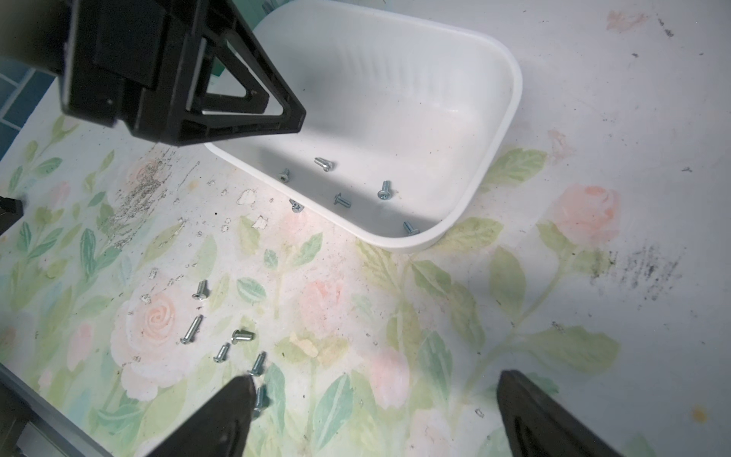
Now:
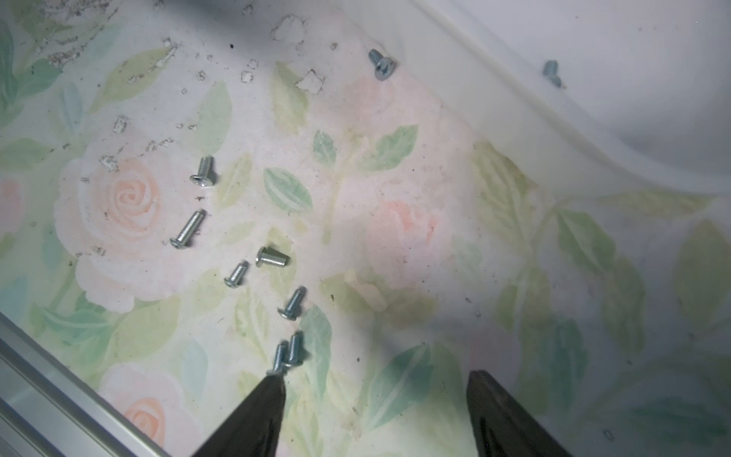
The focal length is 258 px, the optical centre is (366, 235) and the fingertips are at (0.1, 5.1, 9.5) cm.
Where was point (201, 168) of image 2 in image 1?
[199, 288]
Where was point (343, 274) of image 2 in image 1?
[288, 336]
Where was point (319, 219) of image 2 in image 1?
[271, 303]
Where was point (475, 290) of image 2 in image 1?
[371, 326]
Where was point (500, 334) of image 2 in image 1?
[392, 354]
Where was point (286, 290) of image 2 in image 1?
[254, 357]
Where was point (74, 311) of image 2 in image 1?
[118, 407]
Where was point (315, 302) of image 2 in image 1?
[273, 361]
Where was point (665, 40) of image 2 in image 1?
[443, 155]
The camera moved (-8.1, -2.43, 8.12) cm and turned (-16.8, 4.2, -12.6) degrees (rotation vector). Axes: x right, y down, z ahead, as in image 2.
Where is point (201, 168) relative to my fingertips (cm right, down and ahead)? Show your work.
In image 1: (199, 288)
Lens distortion: small
Corrected for the turn = (199, 288) rotated by (16.8, -4.2, 12.6) degrees = (170, 171)
Parallax in x = 170 - 201 = -31 px
Pixels from centre = 170 - 366 = -196 px
Depth = (focal length * move right - pixels from centre * move ahead) / parallax = (258 * (-8.1) - (-196) * 8.12) / (-31) = (-2089.8 - (-1591.52)) / (-31) = -498.28 / (-31) = 16.1 cm
Right of the camera ≈ -10.4 cm
Down from the camera ≈ -3.9 cm
From the fingertips = (right, down, depth) - fingertips = (-10.4, -3.9, 16.1) - (0.1, 5.1, 9.5) = (-10.5, -9.0, 6.6) cm
If I closed now, would that point be between the fingertips? no
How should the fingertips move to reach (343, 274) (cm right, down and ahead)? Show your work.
In image 1: (288, 336)
Lens distortion: small
Corrected for the turn = (288, 336) rotated by (16.8, -4.2, 12.6) degrees = (260, 237)
Parallax in x = 260 - 343 = -83 px
Pixels from centre = 260 - 366 = -106 px
Depth = (focal length * move right - pixels from centre * move ahead) / parallax = (258 * (-8.1) - (-106) * 8.12) / (-83) = (-2089.8 - (-860.72)) / (-83) = -1229.08 / (-83) = 14.8 cm
Right of the camera ≈ -1.4 cm
Down from the camera ≈ 2.1 cm
From the fingertips = (right, down, depth) - fingertips = (-1.4, 2.1, 14.8) - (0.1, 5.1, 9.5) = (-1.5, -3.0, 5.3) cm
If I closed now, would that point be between the fingertips? no
